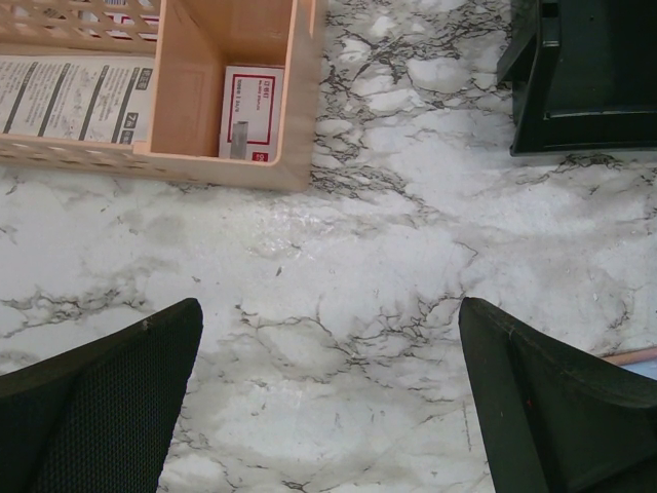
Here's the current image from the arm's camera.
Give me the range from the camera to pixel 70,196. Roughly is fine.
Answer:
It's about 12 in away.
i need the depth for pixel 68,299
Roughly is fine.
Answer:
It's roughly 12 in from the lens.
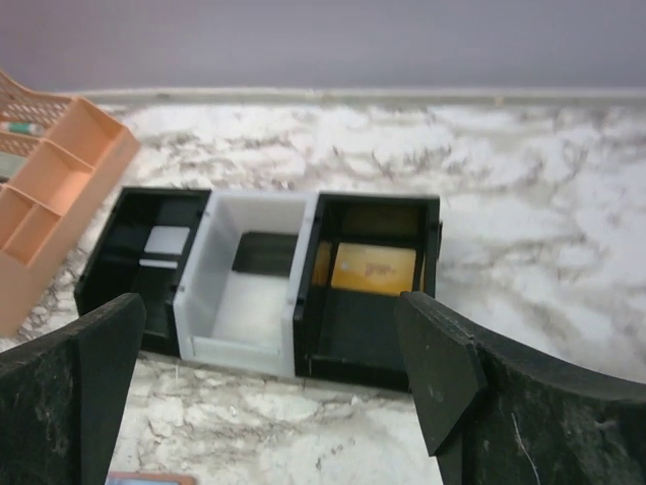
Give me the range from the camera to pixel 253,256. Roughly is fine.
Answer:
It's about 20 in away.
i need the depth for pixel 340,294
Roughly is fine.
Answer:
It's roughly 19 in from the lens.
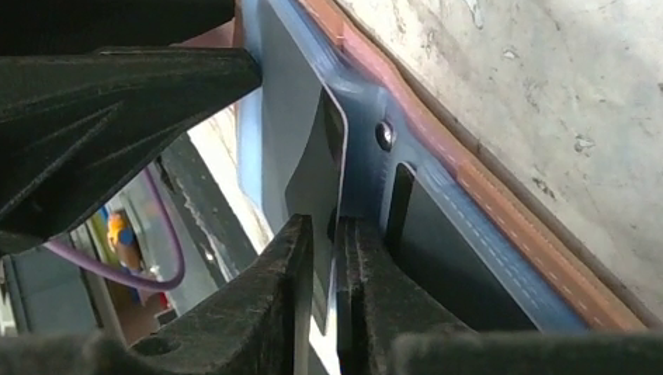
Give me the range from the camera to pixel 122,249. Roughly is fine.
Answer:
It's about 35 in away.
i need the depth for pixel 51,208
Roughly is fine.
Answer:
It's roughly 7 in from the lens.
